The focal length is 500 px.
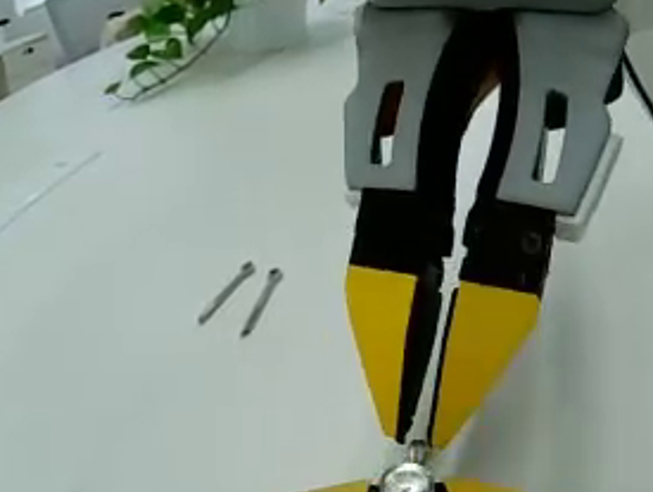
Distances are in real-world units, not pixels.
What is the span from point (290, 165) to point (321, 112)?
0.123m

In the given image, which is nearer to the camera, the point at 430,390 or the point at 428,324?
the point at 428,324

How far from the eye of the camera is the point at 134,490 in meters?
0.181

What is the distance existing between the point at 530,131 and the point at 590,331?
147 millimetres

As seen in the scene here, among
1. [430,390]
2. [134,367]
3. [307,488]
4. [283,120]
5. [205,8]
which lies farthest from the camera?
[205,8]

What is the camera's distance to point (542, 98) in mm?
122

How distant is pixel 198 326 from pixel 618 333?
218mm

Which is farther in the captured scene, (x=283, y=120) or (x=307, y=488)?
(x=283, y=120)

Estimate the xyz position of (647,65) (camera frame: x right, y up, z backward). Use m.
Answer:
(1.441, 0.860, -1.868)

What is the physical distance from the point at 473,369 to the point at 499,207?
0.042 m

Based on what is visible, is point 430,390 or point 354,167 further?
point 430,390

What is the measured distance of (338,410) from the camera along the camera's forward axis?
207 millimetres

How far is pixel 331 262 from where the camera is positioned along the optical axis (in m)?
0.296

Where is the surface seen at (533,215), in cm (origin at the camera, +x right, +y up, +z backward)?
(5.2, 0.8, -12.0)

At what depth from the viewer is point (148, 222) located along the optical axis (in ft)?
1.190

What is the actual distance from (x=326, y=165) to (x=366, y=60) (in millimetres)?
258

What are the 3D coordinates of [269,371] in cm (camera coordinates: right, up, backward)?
(-2.7, -5.8, -23.0)

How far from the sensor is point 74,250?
0.341 metres

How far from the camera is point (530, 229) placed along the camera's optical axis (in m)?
0.119

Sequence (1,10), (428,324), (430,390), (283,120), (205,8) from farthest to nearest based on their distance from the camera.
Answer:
(1,10)
(205,8)
(283,120)
(430,390)
(428,324)

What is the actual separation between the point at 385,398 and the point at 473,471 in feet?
0.241

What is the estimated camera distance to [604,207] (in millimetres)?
316

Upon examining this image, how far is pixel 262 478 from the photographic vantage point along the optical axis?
0.182 meters
